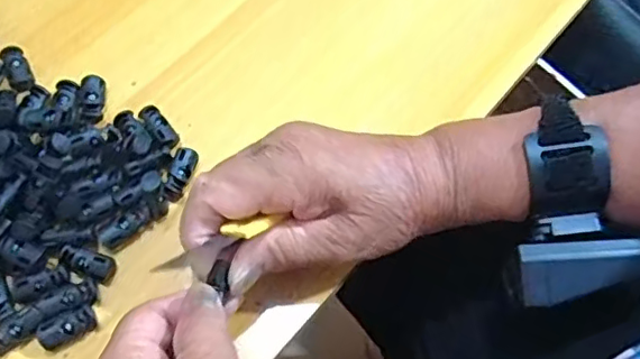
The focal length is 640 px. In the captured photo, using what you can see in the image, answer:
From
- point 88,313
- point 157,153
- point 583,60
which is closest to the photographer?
point 88,313

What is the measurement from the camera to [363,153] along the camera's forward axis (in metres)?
0.296

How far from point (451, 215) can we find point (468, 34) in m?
0.162

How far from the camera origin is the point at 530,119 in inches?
12.38

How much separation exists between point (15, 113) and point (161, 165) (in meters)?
0.091

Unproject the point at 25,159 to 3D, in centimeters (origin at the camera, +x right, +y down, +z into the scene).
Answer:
(-15.7, -1.0, 34.0)

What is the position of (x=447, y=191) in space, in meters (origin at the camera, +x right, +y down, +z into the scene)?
(0.060, 0.006, 0.300)

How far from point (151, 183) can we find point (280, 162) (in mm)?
99

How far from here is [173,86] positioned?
1.238ft

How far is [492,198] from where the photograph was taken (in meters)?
0.302

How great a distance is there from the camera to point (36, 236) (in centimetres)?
32.5

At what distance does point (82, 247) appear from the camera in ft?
1.076

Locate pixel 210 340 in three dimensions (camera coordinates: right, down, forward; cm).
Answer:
(-4.3, 6.4, 25.4)

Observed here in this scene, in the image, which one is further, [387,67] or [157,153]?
[387,67]

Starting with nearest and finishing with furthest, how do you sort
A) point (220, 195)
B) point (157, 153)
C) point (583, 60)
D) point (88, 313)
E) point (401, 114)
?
point (220, 195), point (88, 313), point (157, 153), point (401, 114), point (583, 60)

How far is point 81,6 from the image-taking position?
41.5cm

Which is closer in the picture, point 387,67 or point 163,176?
point 163,176

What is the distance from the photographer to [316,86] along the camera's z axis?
1.282ft

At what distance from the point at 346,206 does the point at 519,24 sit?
213mm

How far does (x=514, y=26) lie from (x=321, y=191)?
0.708ft

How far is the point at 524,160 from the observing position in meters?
0.300

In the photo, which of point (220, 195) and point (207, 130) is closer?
point (220, 195)

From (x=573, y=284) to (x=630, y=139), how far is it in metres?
0.071
